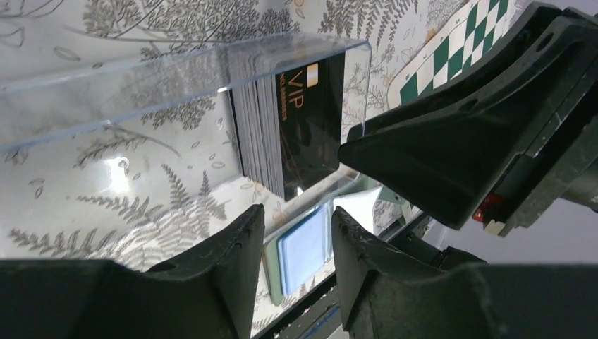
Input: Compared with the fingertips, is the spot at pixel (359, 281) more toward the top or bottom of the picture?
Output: bottom
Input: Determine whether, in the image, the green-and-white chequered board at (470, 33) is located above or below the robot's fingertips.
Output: above
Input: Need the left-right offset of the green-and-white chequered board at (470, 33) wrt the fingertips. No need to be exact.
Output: 233 millimetres right
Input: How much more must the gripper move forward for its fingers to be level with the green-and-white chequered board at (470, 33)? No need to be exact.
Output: 326 millimetres
